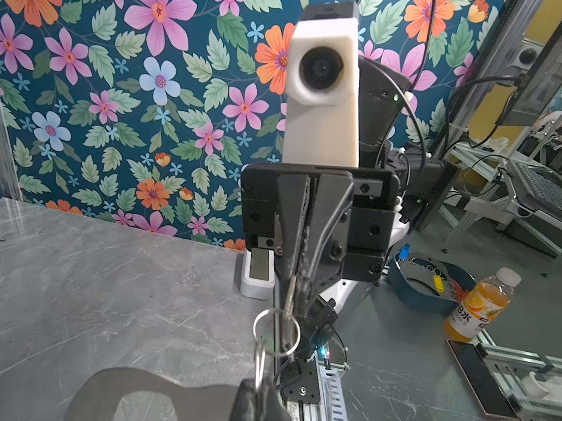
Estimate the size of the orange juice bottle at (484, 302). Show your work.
Actual size: about 20.4 cm
Endpoints: (450, 338), (514, 272)
Size in the image = sqrt((514 - 450)^2 + (338 - 272)^2) = 92 px
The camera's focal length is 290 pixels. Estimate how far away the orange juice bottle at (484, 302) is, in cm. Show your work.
Depth = focal length * actual size / size in the image = 290 * 20.4 / 92 = 64.3 cm
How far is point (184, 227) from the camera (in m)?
0.82
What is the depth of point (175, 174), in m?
0.74
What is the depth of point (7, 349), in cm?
45.5
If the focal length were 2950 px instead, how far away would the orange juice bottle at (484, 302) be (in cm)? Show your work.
Depth = focal length * actual size / size in the image = 2950 * 20.4 / 92 = 654.1 cm
